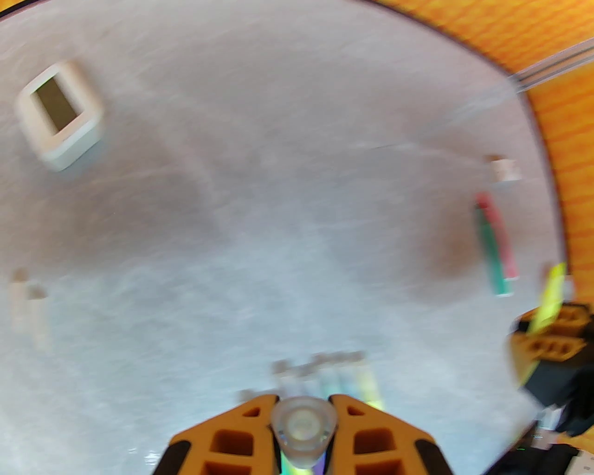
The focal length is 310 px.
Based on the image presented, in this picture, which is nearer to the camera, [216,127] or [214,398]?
[214,398]

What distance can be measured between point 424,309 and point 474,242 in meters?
0.113

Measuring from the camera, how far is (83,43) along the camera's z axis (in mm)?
178

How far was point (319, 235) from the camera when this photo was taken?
241mm

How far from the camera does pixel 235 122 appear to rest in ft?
0.742

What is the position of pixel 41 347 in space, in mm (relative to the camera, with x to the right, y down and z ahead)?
(-181, 69, 153)

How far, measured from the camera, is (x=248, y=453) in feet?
0.223

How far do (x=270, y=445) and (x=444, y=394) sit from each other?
0.293m

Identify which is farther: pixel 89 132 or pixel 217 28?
pixel 217 28

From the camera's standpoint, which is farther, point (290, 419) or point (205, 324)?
point (205, 324)

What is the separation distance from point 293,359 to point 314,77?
246 millimetres

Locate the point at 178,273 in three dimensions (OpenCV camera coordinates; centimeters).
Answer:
(-7.9, 1.6, 20.0)

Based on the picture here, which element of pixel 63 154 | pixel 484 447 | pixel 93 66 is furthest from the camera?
pixel 484 447

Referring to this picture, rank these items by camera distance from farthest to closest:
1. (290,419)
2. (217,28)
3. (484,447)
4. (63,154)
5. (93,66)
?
1. (484,447)
2. (217,28)
3. (93,66)
4. (63,154)
5. (290,419)

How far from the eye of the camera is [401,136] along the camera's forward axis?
0.288 meters

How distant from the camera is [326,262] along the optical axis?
24.1cm

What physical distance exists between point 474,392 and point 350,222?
0.870 ft

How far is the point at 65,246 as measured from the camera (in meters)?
0.170

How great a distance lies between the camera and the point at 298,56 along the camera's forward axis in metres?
0.256

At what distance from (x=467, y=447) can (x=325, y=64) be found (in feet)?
1.591

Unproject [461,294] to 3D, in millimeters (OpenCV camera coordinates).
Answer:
(178, 48, 297)

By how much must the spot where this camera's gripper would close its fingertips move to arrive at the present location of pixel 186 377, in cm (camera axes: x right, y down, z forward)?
(-7.0, 4.3, 10.1)

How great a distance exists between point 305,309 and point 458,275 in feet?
0.592

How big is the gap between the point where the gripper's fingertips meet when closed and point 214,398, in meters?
0.133

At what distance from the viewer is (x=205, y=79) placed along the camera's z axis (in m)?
0.220

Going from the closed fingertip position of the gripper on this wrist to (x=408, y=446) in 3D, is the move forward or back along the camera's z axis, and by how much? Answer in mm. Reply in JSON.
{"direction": "back", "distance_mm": 34}

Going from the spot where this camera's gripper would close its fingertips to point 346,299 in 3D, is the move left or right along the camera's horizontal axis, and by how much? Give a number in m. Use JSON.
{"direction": "right", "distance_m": 0.046}
